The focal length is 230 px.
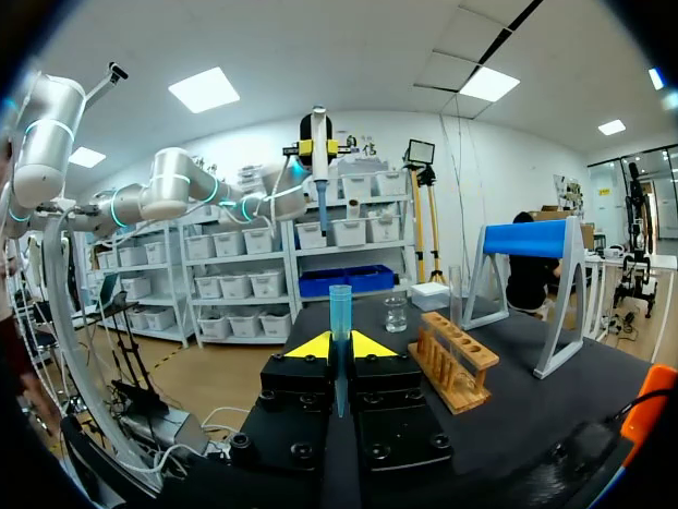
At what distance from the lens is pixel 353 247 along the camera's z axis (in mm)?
2021

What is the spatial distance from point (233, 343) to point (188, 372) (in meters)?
0.71

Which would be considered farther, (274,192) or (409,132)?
(409,132)

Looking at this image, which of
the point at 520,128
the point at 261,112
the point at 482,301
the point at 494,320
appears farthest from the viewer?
the point at 520,128

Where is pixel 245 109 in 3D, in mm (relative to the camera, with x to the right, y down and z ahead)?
(-1087, -1669, 2120)

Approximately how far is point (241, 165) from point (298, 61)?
1.44 meters

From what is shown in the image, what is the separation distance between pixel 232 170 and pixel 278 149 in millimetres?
625

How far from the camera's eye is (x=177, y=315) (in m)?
2.04

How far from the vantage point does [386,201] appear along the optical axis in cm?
202.7

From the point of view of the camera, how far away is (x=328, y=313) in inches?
33.25

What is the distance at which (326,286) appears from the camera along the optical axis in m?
2.02

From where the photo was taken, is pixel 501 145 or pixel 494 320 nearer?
pixel 494 320

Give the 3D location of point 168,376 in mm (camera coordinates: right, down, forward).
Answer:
(-1522, 1093, 1408)

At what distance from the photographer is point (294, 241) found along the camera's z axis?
208.7 centimetres

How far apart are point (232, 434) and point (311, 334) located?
984 mm

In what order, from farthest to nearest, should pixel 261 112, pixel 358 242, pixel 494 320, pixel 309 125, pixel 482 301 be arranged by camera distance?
pixel 261 112 → pixel 358 242 → pixel 482 301 → pixel 494 320 → pixel 309 125

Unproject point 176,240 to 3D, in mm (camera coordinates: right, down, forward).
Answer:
(-2024, -166, 2336)

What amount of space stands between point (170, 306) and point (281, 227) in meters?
1.97

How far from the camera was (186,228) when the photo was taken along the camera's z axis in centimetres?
239.1

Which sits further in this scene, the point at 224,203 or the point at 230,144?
the point at 230,144

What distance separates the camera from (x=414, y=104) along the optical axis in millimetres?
2289

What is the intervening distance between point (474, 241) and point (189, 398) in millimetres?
3422

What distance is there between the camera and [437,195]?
8.375 ft
